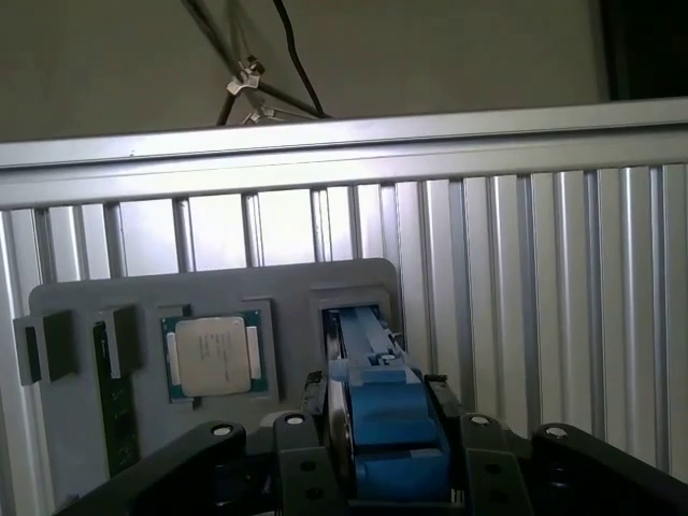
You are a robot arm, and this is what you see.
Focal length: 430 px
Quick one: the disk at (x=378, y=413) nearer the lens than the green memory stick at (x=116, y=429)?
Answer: yep
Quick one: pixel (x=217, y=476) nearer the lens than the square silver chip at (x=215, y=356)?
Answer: yep
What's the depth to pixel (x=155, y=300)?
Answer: ~9.2in
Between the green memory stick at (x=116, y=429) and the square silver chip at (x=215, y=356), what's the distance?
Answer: ~2.5in
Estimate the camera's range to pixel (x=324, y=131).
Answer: ~9.7in
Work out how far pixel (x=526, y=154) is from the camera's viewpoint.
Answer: ~9.9in
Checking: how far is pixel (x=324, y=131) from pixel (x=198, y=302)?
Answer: ~4.7in
